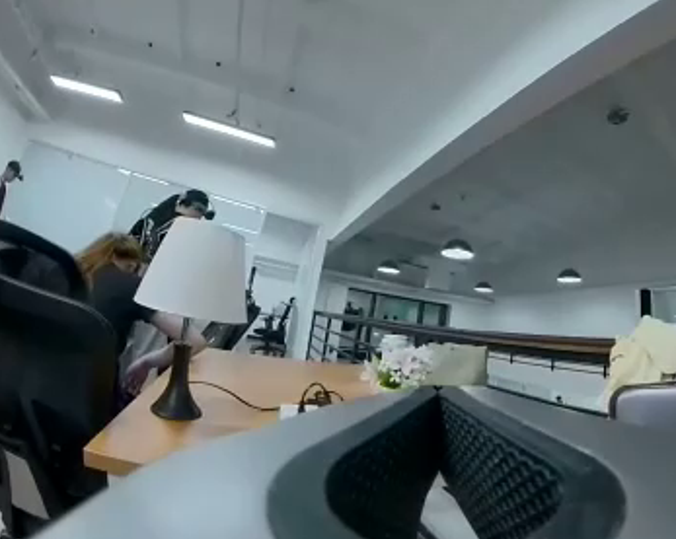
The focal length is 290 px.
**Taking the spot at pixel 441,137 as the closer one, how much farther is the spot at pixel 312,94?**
180 cm

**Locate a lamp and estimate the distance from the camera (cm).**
191,285, 51 cm

